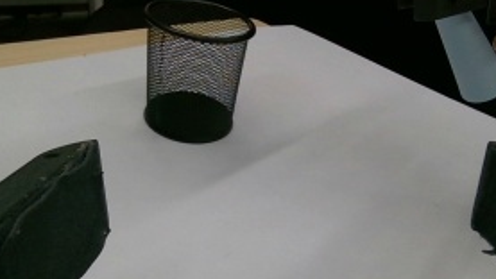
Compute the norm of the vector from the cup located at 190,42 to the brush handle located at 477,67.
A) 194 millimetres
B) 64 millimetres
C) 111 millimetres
A) 194 millimetres
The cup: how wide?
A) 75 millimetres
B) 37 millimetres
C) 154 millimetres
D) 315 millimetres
A) 75 millimetres
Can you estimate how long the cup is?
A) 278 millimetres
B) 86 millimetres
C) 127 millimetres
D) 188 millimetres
C) 127 millimetres
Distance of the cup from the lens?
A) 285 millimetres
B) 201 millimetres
A) 285 millimetres
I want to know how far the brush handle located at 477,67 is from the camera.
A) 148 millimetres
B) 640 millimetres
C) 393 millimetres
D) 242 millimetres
D) 242 millimetres
